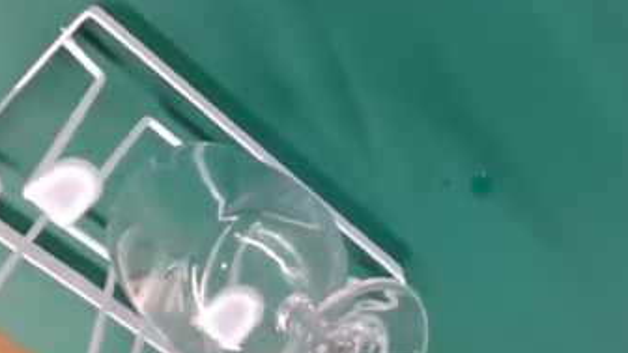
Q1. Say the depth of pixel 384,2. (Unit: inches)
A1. 17.4 inches.

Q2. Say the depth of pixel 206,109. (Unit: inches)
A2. 18.1 inches.

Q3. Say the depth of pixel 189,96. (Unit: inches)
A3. 18.0 inches.

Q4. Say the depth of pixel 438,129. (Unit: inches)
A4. 18.6 inches.

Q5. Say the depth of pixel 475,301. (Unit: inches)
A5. 20.5 inches.

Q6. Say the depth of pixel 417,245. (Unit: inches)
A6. 19.8 inches.

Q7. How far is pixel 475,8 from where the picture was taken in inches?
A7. 17.5 inches.

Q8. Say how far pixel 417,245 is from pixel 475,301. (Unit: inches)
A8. 2.2 inches.

